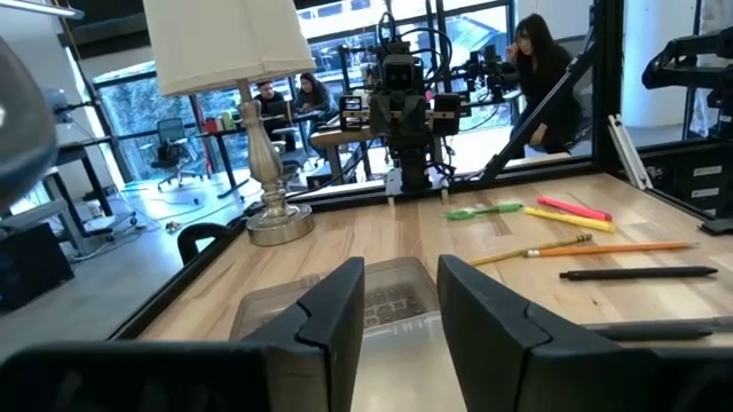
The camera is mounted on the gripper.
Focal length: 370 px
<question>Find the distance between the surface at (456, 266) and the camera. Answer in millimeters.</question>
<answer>96 mm</answer>
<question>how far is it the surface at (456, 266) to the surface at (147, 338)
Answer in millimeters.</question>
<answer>485 mm</answer>
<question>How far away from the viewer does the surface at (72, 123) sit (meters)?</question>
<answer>4.227 m</answer>
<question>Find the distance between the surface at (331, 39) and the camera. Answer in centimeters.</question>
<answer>468.5 cm</answer>
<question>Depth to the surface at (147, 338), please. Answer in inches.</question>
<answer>17.8 in</answer>
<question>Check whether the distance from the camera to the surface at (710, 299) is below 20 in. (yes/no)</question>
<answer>yes</answer>
